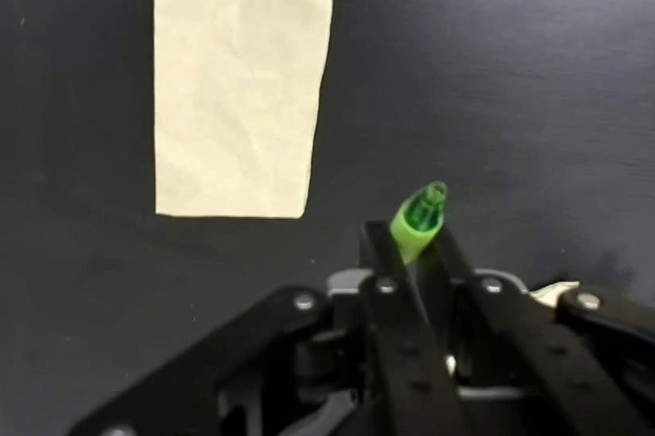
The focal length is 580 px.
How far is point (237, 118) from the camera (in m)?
0.384
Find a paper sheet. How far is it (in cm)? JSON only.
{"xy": [241, 24], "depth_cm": 35.5}
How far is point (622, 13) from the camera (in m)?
0.396
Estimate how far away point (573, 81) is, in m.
0.415
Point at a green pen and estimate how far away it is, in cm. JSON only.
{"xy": [417, 221], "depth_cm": 15.4}
